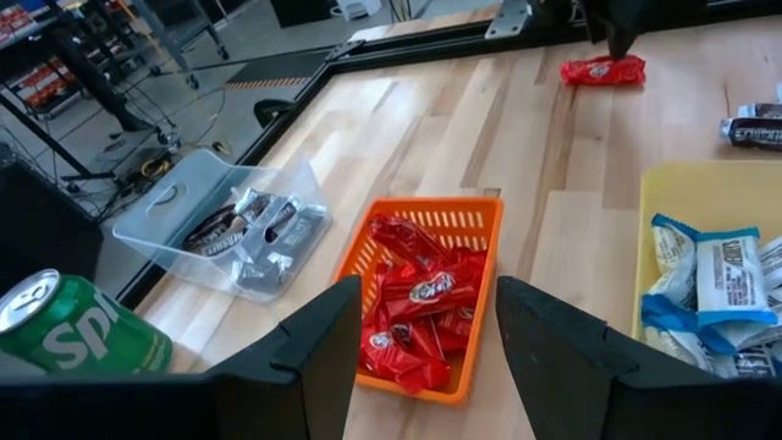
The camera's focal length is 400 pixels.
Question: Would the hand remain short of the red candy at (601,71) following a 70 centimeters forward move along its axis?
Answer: no

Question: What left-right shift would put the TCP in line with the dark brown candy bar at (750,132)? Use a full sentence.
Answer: Taken left-right from the claw, the dark brown candy bar at (750,132) is located 27 centimeters right.

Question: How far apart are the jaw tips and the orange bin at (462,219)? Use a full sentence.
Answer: The distance from the fingertips to the orange bin at (462,219) is 21 centimeters.

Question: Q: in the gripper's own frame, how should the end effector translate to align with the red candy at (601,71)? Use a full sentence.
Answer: Aiming the tool tip at the red candy at (601,71) without moving forward requires 21 centimeters right and 7 centimeters up.

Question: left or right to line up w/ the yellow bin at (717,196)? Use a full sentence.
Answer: With the gripper as reference, the yellow bin at (717,196) sits to the right.

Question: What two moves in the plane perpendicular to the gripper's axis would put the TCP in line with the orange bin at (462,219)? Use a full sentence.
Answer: The in-plane displacement from the gripper axis to the orange bin at (462,219) amounts to 4 centimeters right and 5 centimeters down.

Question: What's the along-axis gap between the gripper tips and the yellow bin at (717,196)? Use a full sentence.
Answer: Depth-wise, along the approach, the yellow bin at (717,196) lies in front of the fingers by 15 centimeters.

